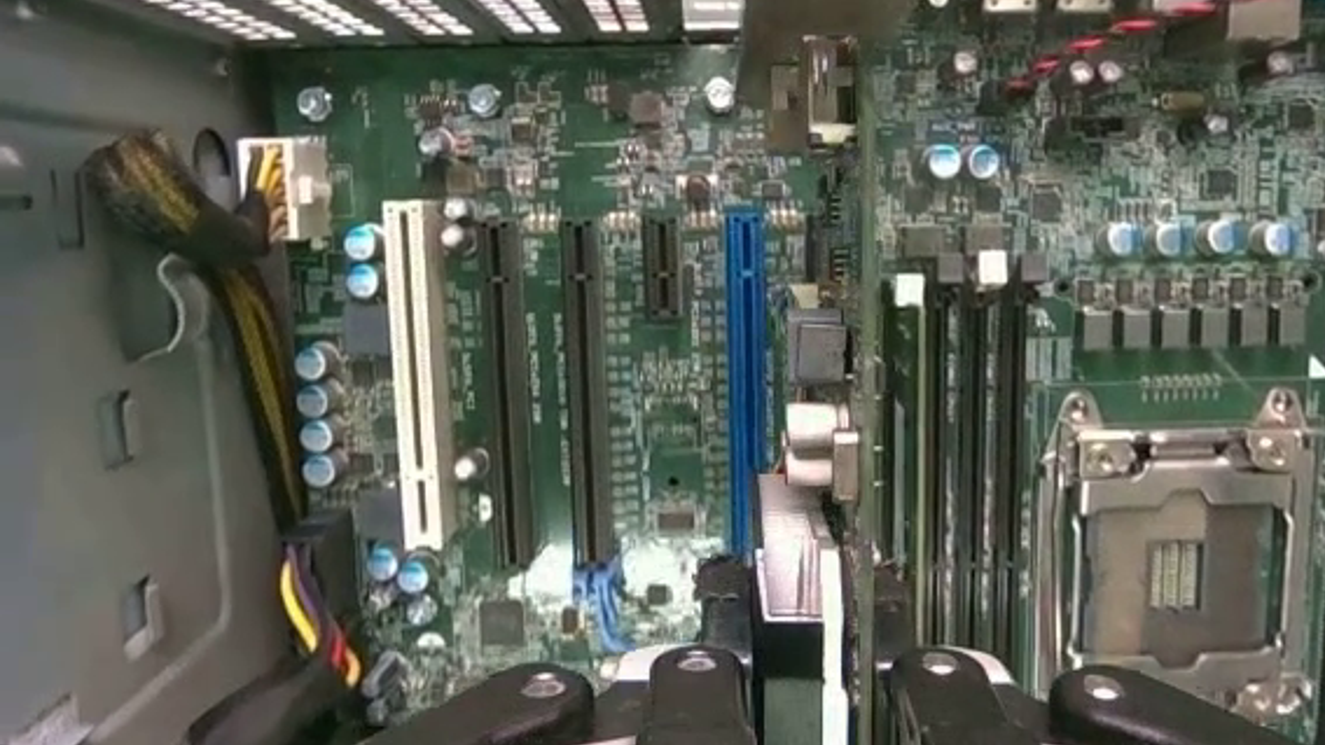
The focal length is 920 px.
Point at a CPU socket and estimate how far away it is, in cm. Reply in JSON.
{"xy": [1171, 526], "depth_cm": 24.5}
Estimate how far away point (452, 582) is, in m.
0.24
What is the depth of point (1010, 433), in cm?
24.0
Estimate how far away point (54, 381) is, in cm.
15.9
